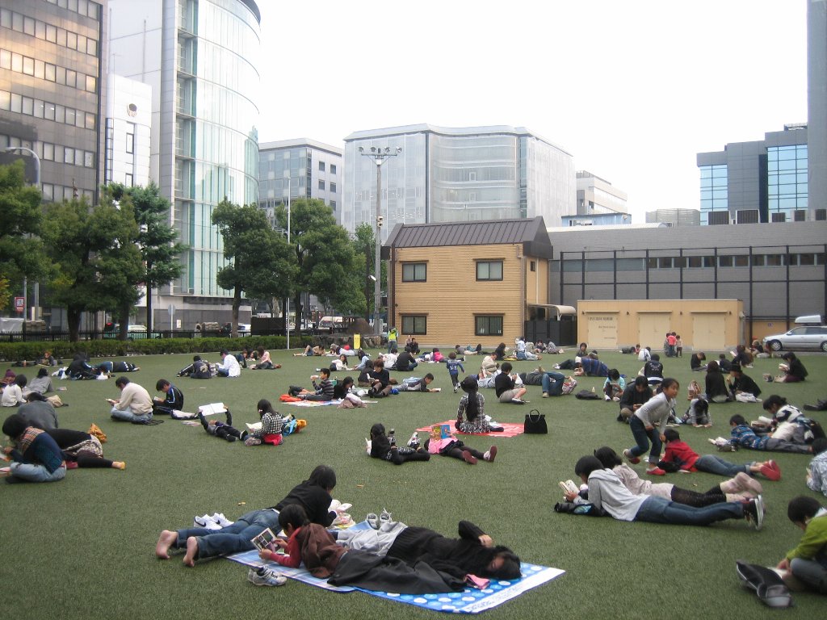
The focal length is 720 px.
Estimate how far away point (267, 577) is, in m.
5.89
